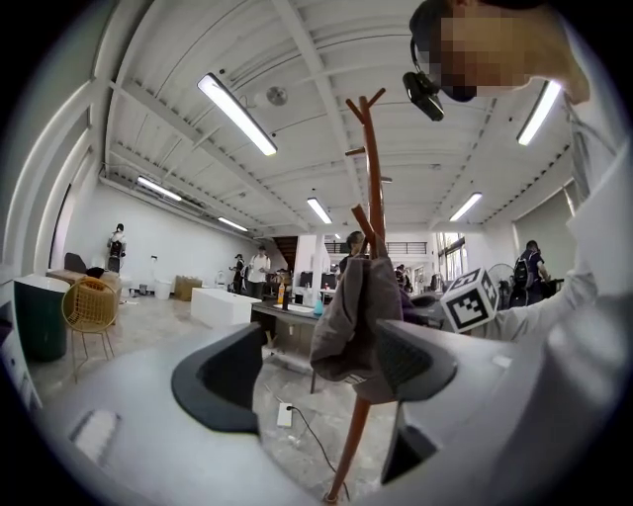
How far off is the spot at (214, 276) from whoever took this picture?
A) 447cm
B) 974cm
C) 4622cm
D) 2121cm
A

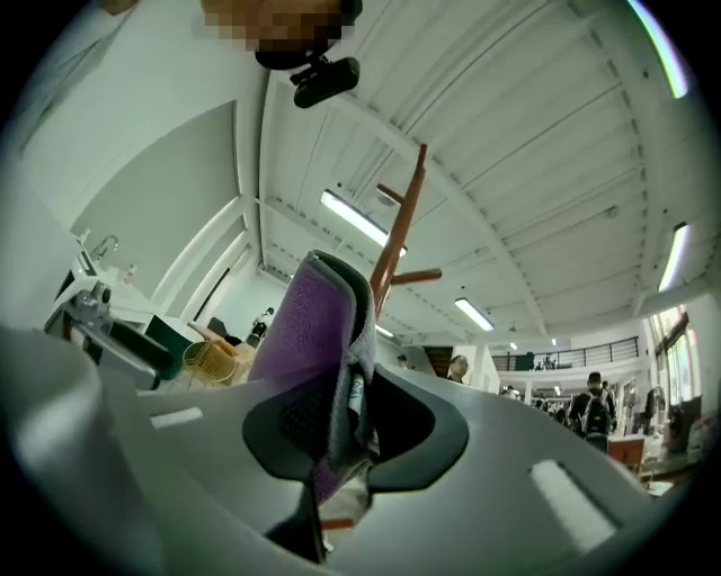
How far off is the spot at (404, 340) from whoever took this picture?
A) 798cm
B) 297cm
C) 487cm
C

